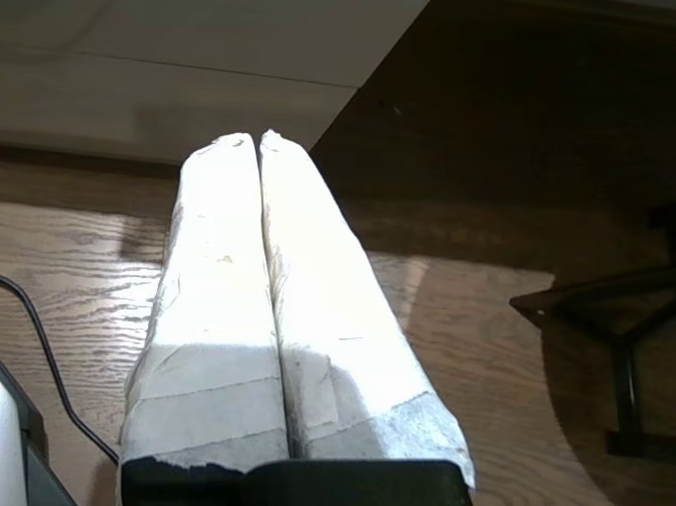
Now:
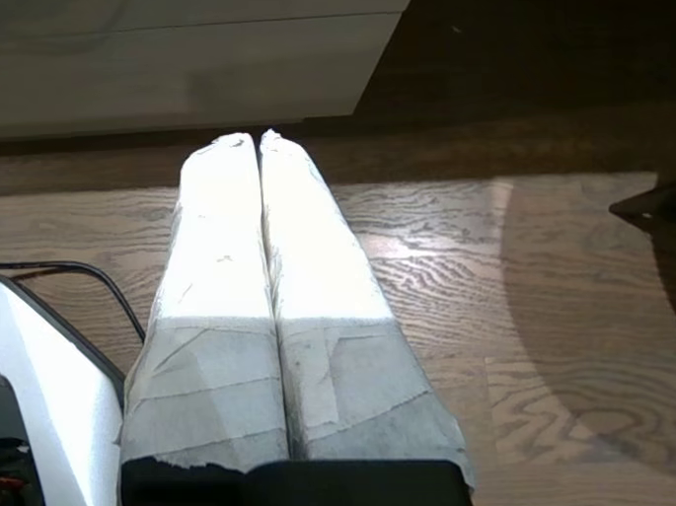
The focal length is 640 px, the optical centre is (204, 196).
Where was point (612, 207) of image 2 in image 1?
[512, 300]
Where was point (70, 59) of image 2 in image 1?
[30, 72]
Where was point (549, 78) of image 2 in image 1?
[472, 171]
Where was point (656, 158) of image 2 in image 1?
[556, 261]
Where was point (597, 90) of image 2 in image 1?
[513, 190]
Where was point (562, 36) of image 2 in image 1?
[489, 135]
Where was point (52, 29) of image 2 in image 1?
[19, 40]
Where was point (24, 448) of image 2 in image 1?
out of view
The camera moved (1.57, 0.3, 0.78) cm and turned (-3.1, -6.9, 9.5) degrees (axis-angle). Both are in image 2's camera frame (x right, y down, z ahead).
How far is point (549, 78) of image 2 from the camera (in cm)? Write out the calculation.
Same point in image 1: (472, 171)
Lens distortion: small
Without the rotation = (472, 171) rotated by (3.1, 6.9, -9.5) degrees = (558, 80)
Disparity in x = 558 - 549 = 9 px, too small to triangulate
Depth: about 89.0 cm
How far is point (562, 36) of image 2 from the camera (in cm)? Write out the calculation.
Same point in image 1: (489, 135)
Lens distortion: small
Without the rotation = (489, 135) rotated by (3.1, 6.9, -9.5) degrees = (571, 38)
Disparity in x = 571 - 562 = 9 px, too small to triangulate
Depth: about 90.5 cm
